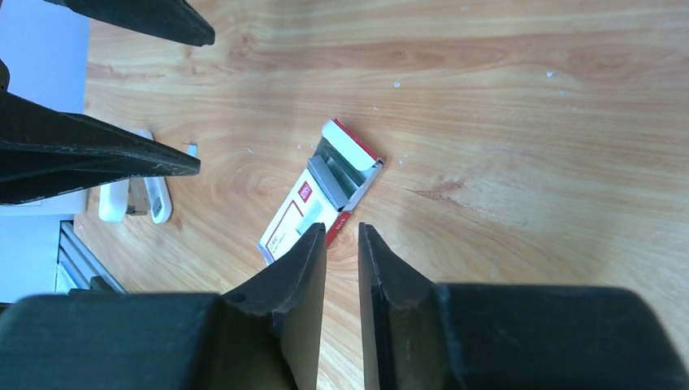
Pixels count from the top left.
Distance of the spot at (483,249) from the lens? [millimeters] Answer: 149
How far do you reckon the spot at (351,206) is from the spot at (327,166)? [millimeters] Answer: 26
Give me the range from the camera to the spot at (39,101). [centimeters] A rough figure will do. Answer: 53
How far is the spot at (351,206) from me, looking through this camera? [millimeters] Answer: 190
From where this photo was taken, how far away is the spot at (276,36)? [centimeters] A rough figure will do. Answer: 24
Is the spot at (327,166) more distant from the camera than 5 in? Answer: Yes
